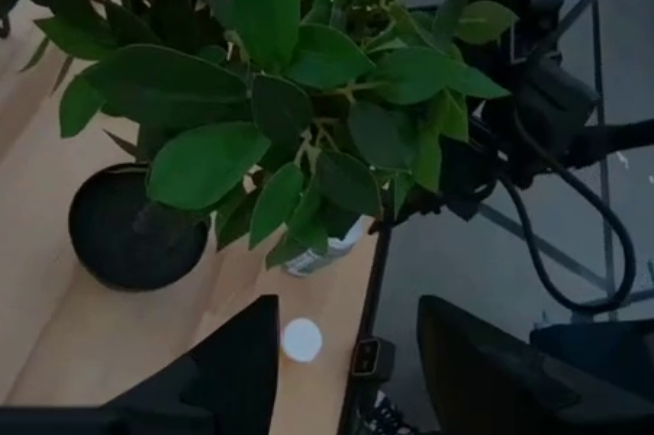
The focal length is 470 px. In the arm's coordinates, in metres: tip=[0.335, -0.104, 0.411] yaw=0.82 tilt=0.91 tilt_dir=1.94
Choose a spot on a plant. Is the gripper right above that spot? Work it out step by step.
Plant: at (292, 86)
Spot straight below the gripper: (107, 423)
Error right in the image ≈ -0.012 m (measured parallel to the ground, though from here the point appears right of the landing spot)
Error up in the image ≈ 0.073 m
Image right, in the arm's axes = (cos(yaw), sin(yaw)) = (cos(0.82), sin(0.82)) = (0.682, 0.731)
Image up, in the arm's axes = (-sin(yaw), cos(yaw)) = (-0.731, 0.682)
Move = error right * image right + error up * image up = -0.012 * (0.682, 0.731) + 0.073 * (-0.731, 0.682) = (-0.062, 0.041) m
Goal = tip + move = (0.335, -0.104) + (-0.062, 0.041) = (0.273, -0.063) m
Distance to move = sqrt((-0.062)^2 + 0.041^2) = 0.074 m
Lined up (within 0.02 m)? 0.074 >= 0.02, so no
